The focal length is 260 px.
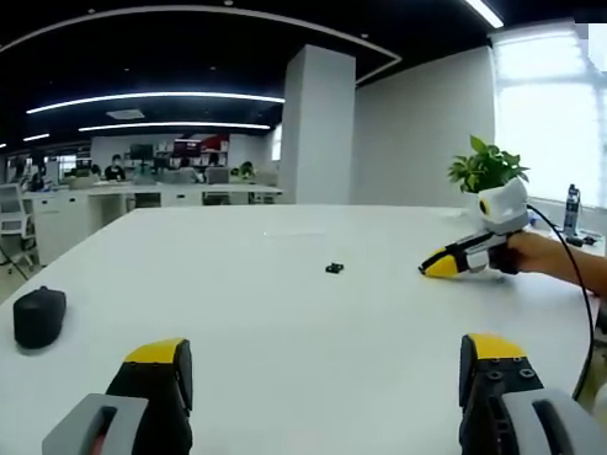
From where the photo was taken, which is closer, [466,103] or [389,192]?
[466,103]

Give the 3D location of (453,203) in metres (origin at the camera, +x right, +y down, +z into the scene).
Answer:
(1.592, -0.250, 2.451)

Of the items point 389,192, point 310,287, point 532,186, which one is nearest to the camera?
point 310,287

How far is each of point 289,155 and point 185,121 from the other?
342.5 centimetres

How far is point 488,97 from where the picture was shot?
1.899 metres

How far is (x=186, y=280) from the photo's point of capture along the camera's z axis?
31.2 centimetres

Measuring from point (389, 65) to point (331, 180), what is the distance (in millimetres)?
1835

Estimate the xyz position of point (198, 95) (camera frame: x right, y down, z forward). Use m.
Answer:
(-1.923, -2.363, 4.024)

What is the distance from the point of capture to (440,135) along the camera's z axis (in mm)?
2542

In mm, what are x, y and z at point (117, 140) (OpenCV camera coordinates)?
(-4388, -1980, 4740)

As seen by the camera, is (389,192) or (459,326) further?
(389,192)

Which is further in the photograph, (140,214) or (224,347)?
(140,214)

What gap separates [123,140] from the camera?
4.801 meters

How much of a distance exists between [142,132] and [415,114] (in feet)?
18.251

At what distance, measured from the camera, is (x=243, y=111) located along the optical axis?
517.1cm

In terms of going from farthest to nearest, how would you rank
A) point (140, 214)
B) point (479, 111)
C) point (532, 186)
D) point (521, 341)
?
point (479, 111) > point (532, 186) > point (140, 214) > point (521, 341)

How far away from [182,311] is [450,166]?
290.6cm

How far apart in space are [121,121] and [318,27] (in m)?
4.783

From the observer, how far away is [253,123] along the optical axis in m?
5.434

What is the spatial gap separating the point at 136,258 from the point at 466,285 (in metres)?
0.517

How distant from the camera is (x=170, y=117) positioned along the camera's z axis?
16.015 ft

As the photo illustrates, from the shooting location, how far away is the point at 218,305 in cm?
25.7

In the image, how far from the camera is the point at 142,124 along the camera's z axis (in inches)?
184.82
